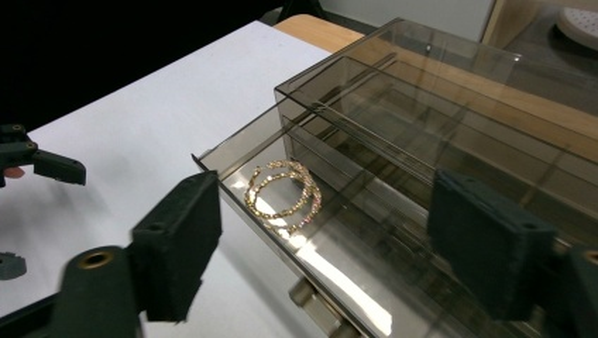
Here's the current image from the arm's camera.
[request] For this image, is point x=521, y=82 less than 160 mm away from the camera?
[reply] no
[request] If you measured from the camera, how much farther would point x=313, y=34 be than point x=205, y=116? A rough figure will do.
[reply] 124 mm
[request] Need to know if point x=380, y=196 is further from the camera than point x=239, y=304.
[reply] no
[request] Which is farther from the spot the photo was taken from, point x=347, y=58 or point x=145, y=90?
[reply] point x=145, y=90
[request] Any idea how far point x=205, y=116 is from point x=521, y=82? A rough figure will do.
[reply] 306 mm
